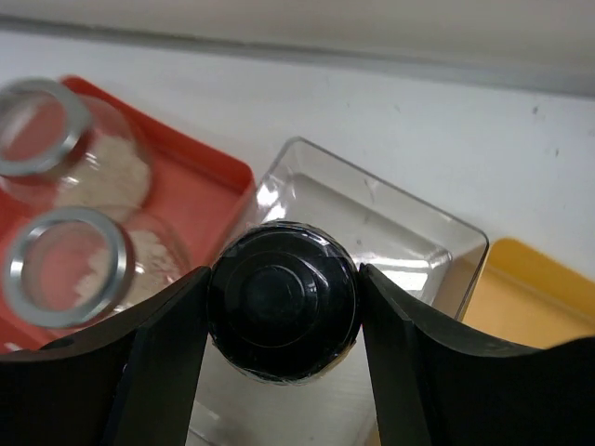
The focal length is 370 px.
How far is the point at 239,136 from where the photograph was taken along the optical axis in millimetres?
338

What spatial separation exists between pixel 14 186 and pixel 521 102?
0.420 m

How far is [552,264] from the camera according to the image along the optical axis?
0.251 m

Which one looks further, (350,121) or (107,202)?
(350,121)

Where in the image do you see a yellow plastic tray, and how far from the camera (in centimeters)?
[522, 296], 29.5 centimeters

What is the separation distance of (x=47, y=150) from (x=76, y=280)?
84mm

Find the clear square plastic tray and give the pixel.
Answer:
(418,232)

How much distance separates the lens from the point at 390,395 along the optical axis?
101 millimetres

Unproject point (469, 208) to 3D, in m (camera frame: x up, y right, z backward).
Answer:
(0.015, 0.147, -0.317)

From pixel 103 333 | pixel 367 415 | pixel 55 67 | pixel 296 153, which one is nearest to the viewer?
pixel 103 333

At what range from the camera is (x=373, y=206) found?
317 mm

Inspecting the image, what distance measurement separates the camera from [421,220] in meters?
0.313

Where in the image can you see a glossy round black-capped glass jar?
(284, 316)

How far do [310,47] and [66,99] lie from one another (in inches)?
9.44

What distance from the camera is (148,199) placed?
319 mm

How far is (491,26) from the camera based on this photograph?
0.324 meters

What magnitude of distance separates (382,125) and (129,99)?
243mm

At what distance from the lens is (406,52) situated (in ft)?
1.201

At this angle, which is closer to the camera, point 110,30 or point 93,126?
point 93,126

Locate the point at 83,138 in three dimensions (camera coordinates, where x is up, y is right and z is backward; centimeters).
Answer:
(5.4, -13.3, -22.5)
